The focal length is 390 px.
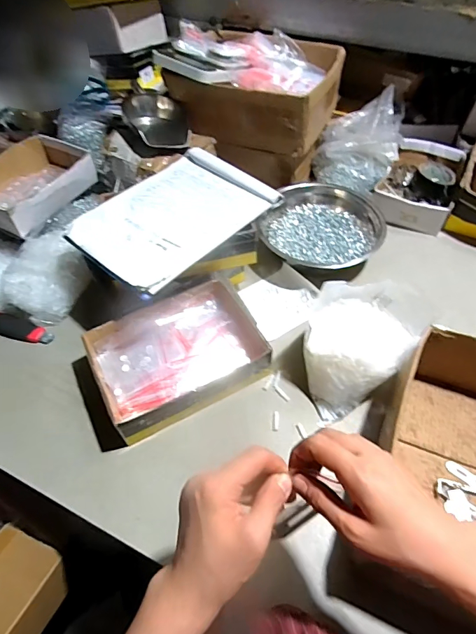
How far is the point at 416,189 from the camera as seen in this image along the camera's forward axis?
2.929ft

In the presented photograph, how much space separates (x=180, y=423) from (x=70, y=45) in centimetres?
97.8

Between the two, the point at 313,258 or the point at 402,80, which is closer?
the point at 313,258

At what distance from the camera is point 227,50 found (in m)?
0.815

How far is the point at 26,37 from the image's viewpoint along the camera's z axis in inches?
39.20

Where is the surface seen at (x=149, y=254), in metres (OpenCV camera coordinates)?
(-0.135, -0.095, 0.600)

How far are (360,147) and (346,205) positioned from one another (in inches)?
7.71

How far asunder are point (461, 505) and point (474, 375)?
0.183 metres

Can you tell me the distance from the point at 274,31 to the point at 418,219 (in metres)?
0.527

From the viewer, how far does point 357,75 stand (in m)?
0.995

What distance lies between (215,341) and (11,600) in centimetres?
46.8

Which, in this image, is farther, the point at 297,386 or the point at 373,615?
the point at 297,386

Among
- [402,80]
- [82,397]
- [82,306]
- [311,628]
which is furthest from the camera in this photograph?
[402,80]

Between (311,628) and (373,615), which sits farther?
(373,615)

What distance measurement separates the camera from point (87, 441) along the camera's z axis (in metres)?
0.586

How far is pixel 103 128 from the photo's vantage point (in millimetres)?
917

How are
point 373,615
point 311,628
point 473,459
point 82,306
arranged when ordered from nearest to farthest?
point 311,628 → point 373,615 → point 473,459 → point 82,306

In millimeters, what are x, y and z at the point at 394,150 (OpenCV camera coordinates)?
(347, -371, 874)

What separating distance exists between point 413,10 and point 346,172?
0.308m

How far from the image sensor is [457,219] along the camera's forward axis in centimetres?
81.6

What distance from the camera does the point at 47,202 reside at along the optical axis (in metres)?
0.753

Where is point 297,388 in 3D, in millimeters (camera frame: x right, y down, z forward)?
(94, 114, 625)

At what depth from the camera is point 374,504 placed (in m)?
0.292
